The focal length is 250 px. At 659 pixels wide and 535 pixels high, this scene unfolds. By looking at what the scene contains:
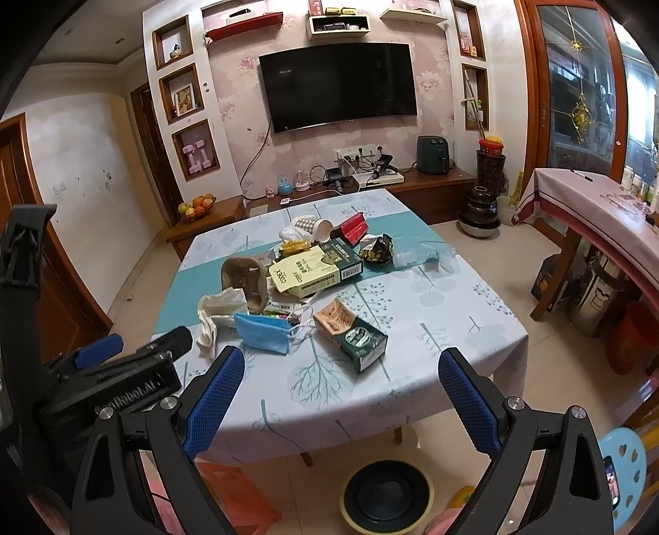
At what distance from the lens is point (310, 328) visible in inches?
15.31

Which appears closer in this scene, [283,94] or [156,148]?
[283,94]

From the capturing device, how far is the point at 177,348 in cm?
13.4

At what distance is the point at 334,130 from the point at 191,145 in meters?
1.100

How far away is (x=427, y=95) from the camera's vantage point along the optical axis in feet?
5.253

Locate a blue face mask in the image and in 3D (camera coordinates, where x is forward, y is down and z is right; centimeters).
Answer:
[264,334], at (35.1, 7.7, -10.9)

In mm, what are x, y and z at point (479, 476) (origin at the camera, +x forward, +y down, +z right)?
(605, 707, 506)

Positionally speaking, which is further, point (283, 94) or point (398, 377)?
point (283, 94)

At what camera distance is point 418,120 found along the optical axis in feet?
5.711

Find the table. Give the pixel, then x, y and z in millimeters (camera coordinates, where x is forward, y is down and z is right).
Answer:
[411,390], at (294, 140, 91)

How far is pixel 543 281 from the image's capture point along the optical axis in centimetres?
110.6

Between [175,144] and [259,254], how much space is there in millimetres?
1582

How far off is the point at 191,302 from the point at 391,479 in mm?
793

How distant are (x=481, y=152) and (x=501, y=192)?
1.501 feet

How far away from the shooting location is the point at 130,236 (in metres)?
2.077

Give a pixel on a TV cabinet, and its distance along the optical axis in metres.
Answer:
[411, 185], 1.658 metres

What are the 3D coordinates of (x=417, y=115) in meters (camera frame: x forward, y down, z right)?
(1.710, -1.370, 0.638)

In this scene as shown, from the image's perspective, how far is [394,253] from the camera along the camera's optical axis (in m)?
0.468

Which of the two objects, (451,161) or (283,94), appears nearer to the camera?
(283,94)

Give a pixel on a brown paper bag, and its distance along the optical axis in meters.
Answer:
(244,279), 0.439 meters

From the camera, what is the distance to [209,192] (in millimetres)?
1670

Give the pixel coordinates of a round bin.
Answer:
(387, 498)

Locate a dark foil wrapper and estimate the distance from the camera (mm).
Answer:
(377,248), 457 mm
